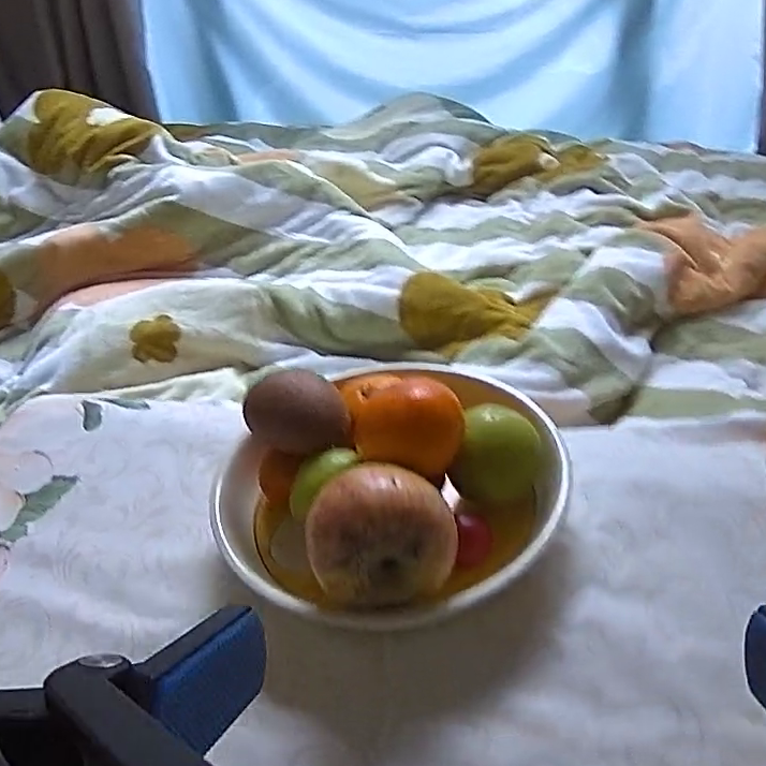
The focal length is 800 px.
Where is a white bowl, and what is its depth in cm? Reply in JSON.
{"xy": [234, 488], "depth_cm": 42.9}
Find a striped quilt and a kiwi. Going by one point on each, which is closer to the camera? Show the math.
Striped quilt: at (115, 261), depth ≈ 97.0 cm
Kiwi: at (294, 411), depth ≈ 40.9 cm
Depths: 40.9 < 97.0
Closer: kiwi
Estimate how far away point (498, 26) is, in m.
1.43
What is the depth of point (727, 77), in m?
1.44
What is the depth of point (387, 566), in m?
0.35
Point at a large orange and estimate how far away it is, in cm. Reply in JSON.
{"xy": [408, 421], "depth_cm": 39.4}
